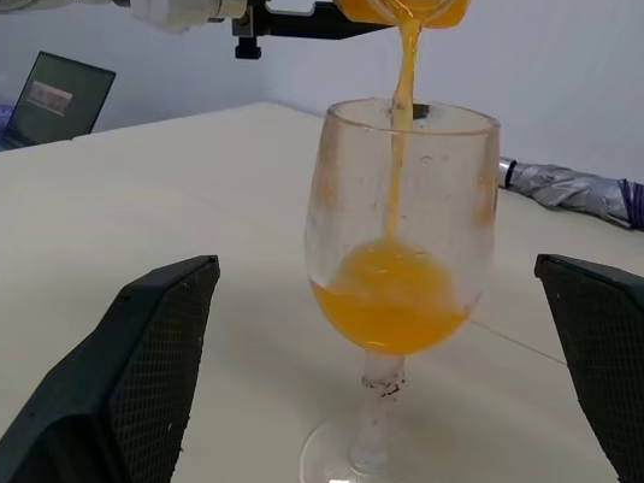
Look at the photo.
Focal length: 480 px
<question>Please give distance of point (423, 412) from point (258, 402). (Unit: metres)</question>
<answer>From point (423, 412) to point (258, 402) it is 0.092 m.</answer>
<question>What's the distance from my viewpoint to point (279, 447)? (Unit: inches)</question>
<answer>The distance between the lens and point (279, 447) is 9.5 in.</answer>
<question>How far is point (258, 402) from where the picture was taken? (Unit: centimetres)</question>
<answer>The z-distance from the camera to point (258, 402) is 26.6 cm.</answer>
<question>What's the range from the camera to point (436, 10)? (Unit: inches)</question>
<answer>The z-distance from the camera to point (436, 10) is 6.4 in.</answer>
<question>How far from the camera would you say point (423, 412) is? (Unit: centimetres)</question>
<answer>Looking through the camera, point (423, 412) is about 26.5 cm away.</answer>
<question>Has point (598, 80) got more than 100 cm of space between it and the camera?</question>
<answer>No.</answer>
